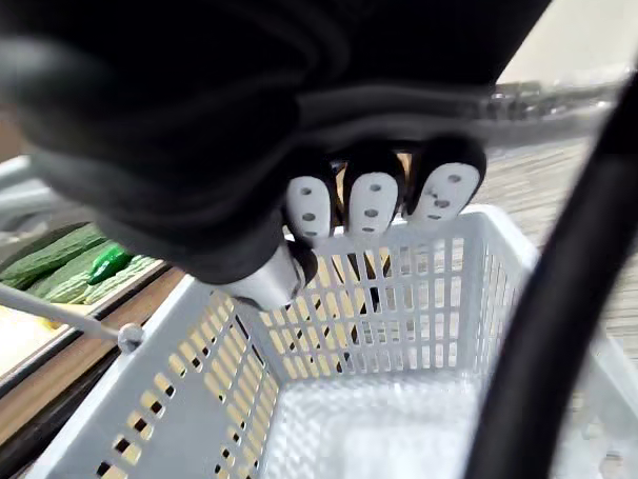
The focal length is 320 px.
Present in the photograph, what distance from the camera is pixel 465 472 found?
2.06 inches

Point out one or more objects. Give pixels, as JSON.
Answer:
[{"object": "basket wall", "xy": [404, 302]}]

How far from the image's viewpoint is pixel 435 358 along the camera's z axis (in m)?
0.327

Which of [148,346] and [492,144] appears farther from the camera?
[148,346]

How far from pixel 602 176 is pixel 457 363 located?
0.314 meters

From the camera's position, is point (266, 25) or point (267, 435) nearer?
point (266, 25)

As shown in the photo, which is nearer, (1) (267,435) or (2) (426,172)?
(2) (426,172)

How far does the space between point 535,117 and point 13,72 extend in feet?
0.310

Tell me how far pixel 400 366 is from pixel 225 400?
0.183 metres

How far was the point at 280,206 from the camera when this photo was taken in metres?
0.083

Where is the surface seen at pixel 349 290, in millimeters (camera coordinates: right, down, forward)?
(28, 48, 299)

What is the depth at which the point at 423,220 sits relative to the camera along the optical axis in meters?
0.098

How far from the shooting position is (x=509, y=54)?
63 mm

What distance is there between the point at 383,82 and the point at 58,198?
0.257ft

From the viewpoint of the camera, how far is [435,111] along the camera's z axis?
0.240ft

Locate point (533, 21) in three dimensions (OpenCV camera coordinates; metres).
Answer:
(0.037, -0.038, 0.057)

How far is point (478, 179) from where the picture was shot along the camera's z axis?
8.1 cm

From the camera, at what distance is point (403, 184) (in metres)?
0.087
